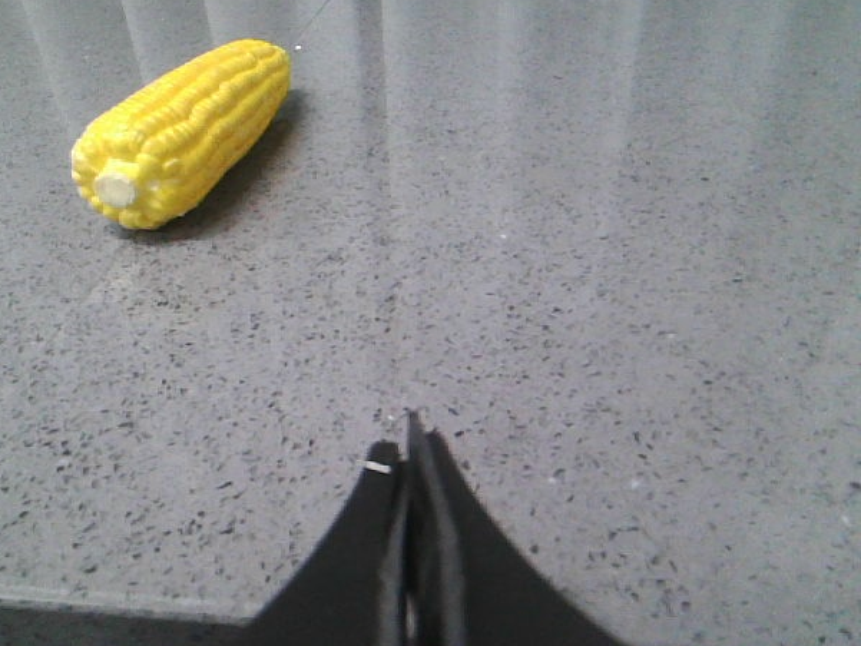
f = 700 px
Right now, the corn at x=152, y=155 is 19.3 centimeters from the gripper tips.
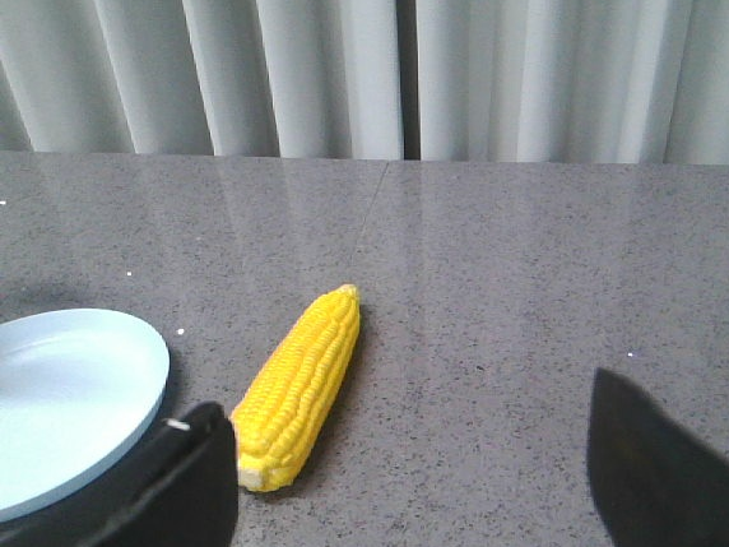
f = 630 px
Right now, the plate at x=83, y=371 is 40.5 centimeters from the gripper tips.
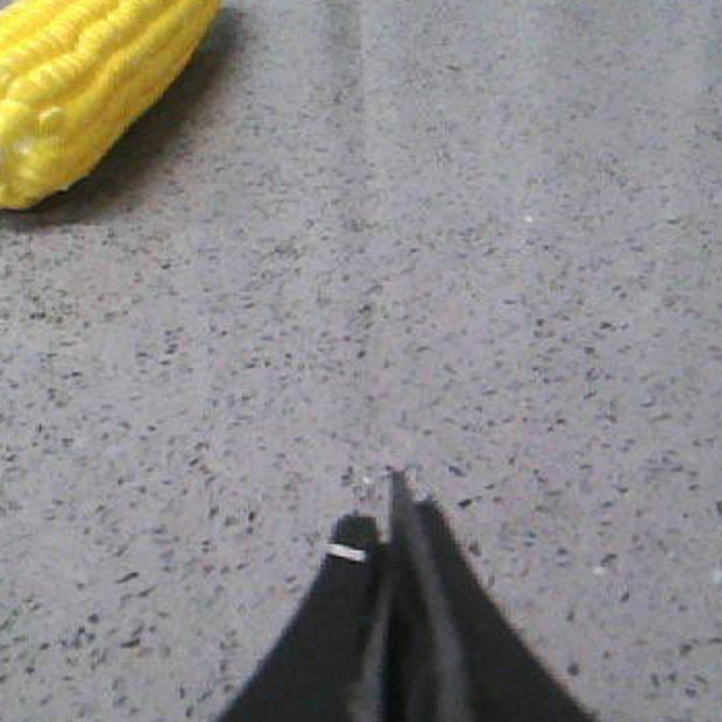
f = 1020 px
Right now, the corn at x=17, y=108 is 19.3 centimeters from the gripper tips.
